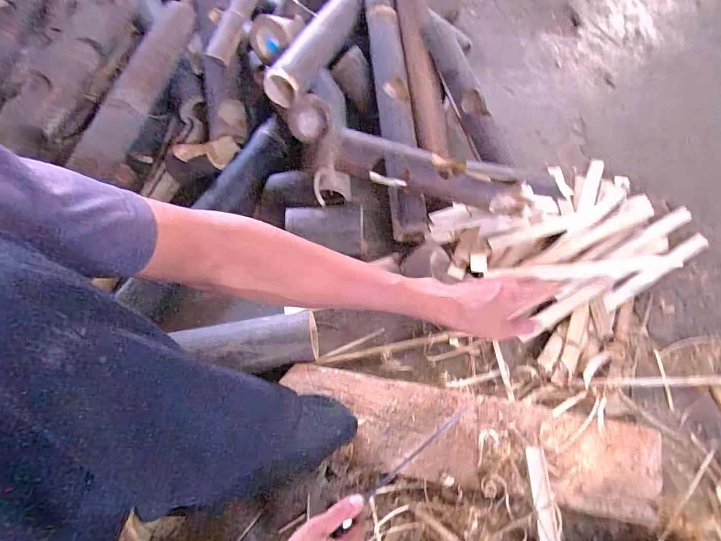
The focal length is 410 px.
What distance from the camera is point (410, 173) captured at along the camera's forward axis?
2.282ft

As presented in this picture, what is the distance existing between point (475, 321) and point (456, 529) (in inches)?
11.30

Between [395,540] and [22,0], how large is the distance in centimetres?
159.6

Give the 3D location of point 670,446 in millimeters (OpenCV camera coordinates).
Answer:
(444, 250, 537)

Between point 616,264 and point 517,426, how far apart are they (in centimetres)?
33.7

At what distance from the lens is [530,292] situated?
0.43 m

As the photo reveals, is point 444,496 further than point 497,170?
No

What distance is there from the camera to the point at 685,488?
51.2 cm

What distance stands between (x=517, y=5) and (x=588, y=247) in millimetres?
883

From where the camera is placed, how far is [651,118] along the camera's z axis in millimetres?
848

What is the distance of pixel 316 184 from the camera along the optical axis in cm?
73.3

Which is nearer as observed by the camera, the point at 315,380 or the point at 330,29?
the point at 315,380

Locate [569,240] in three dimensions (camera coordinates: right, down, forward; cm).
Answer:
(35.8, -5.1, 66.7)

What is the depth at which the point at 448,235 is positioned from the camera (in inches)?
27.05

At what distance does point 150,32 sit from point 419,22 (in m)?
0.60

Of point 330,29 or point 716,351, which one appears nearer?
point 716,351

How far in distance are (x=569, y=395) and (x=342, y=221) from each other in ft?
1.46

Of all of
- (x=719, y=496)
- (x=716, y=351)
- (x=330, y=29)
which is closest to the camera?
(x=719, y=496)

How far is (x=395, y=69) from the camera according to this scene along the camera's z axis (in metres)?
0.83

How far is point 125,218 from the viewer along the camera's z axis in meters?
0.30

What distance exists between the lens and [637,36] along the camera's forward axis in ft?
2.94

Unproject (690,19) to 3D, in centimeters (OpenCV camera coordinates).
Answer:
(85.9, -65.3, 99.7)

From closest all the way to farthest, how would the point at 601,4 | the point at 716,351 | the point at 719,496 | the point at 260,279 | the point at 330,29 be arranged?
the point at 260,279
the point at 719,496
the point at 716,351
the point at 330,29
the point at 601,4
